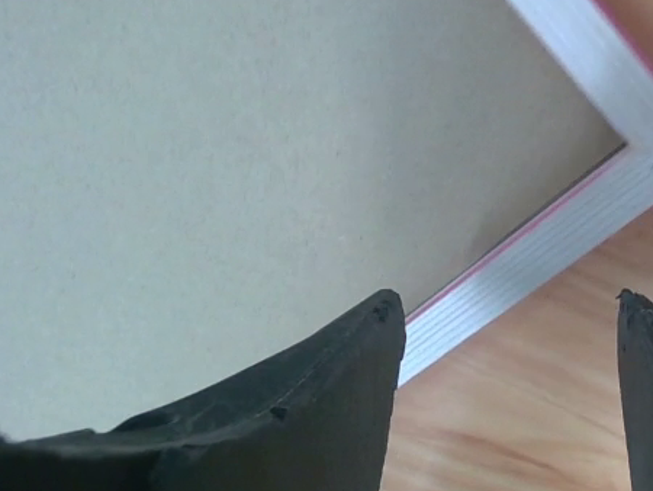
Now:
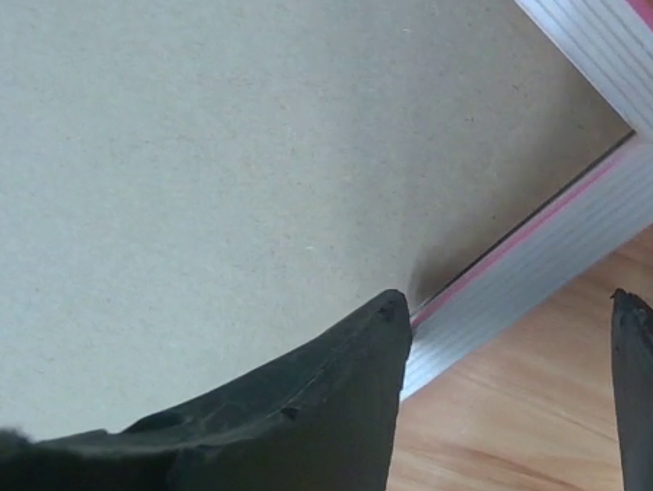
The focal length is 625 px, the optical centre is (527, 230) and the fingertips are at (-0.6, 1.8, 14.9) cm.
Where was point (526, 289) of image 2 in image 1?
[520, 281]
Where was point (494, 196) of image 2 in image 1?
[507, 196]
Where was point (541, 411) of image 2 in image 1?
[529, 396]
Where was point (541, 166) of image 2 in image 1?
[548, 171]
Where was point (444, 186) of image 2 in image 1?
[466, 186]
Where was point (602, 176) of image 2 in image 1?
[597, 179]
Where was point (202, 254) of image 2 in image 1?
[240, 243]
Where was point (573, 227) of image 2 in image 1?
[568, 224]
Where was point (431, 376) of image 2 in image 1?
[430, 362]
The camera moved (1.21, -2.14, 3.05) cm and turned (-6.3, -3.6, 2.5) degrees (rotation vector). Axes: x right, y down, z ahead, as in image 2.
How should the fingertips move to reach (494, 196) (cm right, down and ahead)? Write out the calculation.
Match in image 1: (507, 196)
Lens distortion: small
With the camera's turn undone = (507, 196) rotated by (6.3, 3.6, -2.5) degrees = (543, 126)
Disparity in y = 126 - 196 = -70 px
Pixels from centre = 126 - 230 = -104 px
Depth = (focal length * move down - pixels from centre * move ahead) / disparity = (625 * (-2.14) - (-104) * 3.05) / (-70) = (-1337.5 - (-317.2)) / (-70) = -1020.3 / (-70) = 14.6 cm
Right of the camera = (x - centre x) * depth / focal length = (494 - 527) * 14.6 / 625 = -0.8 cm
Down from the camera = (y - centre y) * depth / focal length = (196 - 230) * 14.6 / 625 = -0.8 cm
Offset = (right, down, depth) - fingertips = (-0.8, -0.8, 14.6) - (-0.6, 1.8, 14.9) = (-0.2, -2.6, -0.3) cm
Between the fingers? no
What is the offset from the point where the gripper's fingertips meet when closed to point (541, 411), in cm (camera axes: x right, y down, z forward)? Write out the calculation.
Match in image 1: (529, 396)
Lens distortion: small
With the camera's turn undone = (529, 396) rotated by (6.3, 3.6, -2.5) degrees = (573, 323)
Disparity in y = 323 - 411 = -88 px
Pixels from centre = 323 - 230 = 93 px
Depth = (focal length * move down - pixels from centre * move ahead) / disparity = (625 * (-2.14) - 93 * 3.05) / (-88) = (-1337.5 - 283.65) / (-88) = -1621.15 / (-88) = 18.4 cm
Right of the camera = (x - centre x) * depth / focal length = (541 - 527) * 18.4 / 625 = 0.4 cm
Down from the camera = (y - centre y) * depth / focal length = (411 - 230) * 18.4 / 625 = 5.3 cm
Offset = (right, down, depth) - fingertips = (0.4, 5.3, 18.4) - (-0.6, 1.8, 14.9) = (1.0, 3.5, 3.5) cm
Between the fingers? no
